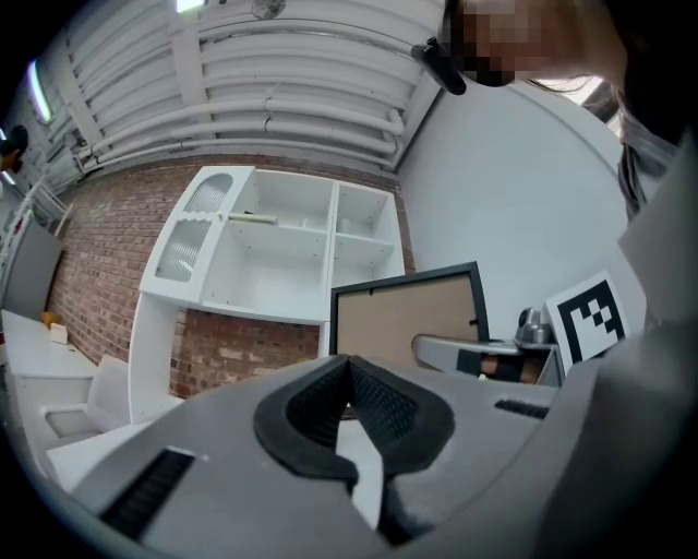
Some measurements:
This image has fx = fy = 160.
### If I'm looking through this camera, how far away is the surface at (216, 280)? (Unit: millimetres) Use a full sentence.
The surface at (216, 280) has a depth from the camera of 498 mm.

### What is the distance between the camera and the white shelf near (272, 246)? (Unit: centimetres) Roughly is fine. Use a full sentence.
In this image, the depth of the white shelf near (272, 246) is roughly 70 cm.

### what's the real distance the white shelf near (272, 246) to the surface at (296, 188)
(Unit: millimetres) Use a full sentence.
As the crow flies, the white shelf near (272, 246) to the surface at (296, 188) is 328 mm.

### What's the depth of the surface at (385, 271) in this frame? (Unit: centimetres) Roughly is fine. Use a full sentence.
The surface at (385, 271) sits 75 cm from the camera.

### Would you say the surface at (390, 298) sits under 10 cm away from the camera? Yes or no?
No.

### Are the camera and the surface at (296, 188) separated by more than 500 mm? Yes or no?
Yes.

